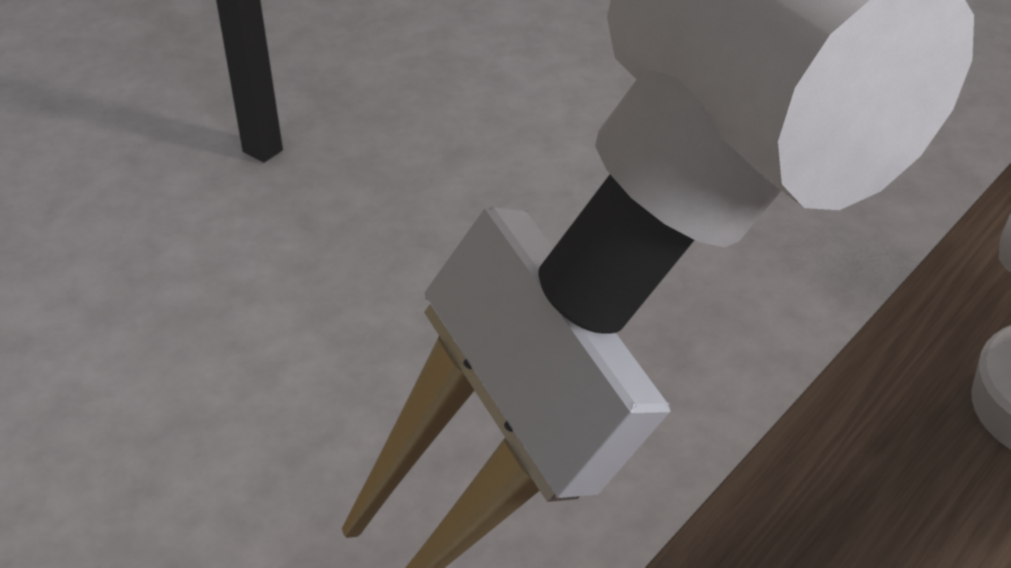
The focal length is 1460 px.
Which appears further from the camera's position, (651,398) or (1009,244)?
(1009,244)

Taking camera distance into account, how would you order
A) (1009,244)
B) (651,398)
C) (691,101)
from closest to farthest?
(691,101) → (651,398) → (1009,244)

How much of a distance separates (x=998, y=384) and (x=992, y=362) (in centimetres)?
2.0

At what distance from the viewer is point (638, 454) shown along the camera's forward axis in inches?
70.49

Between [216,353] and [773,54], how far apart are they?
1.56 meters

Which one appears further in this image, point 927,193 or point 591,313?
point 927,193

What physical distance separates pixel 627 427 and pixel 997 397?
48.0cm

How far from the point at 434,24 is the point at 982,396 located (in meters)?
1.75

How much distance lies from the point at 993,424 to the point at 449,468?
92.4cm

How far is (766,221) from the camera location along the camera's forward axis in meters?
2.13

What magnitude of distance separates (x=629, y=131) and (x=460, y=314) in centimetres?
12.3

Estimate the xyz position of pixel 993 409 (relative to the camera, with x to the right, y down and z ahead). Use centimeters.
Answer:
(31.5, 8.1, 94.6)

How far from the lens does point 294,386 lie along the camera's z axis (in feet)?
6.21

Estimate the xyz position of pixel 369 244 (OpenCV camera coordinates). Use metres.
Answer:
(-0.196, -0.057, 2.109)

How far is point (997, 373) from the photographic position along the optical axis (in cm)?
95.4

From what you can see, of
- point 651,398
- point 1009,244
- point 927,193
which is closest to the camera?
point 651,398

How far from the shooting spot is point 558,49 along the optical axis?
8.172 feet

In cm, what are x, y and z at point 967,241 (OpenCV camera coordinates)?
(35.0, -3.3, 111.1)

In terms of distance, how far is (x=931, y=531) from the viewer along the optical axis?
90.2cm

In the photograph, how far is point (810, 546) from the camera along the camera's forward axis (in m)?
0.90

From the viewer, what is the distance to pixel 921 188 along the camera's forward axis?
2178mm

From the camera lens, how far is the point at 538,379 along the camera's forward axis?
57.0 centimetres
